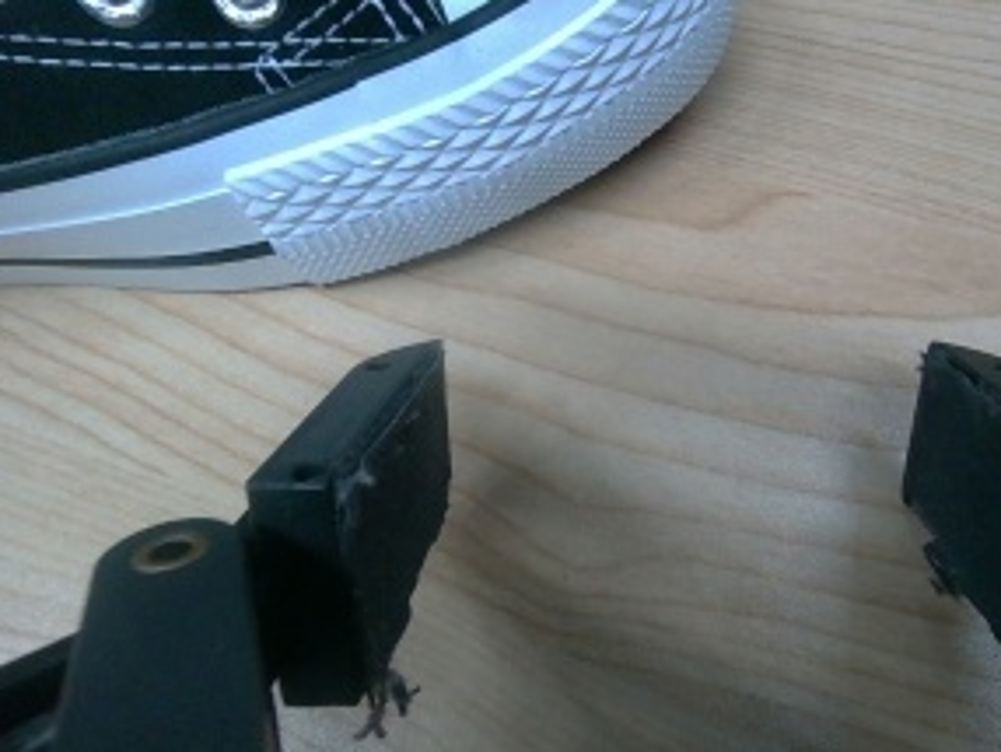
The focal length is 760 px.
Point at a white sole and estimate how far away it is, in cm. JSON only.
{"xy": [362, 180], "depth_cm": 11.0}
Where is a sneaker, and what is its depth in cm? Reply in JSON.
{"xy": [222, 117], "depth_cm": 10.5}
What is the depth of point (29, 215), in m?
0.116
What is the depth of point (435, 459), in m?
0.091
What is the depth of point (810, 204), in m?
0.136
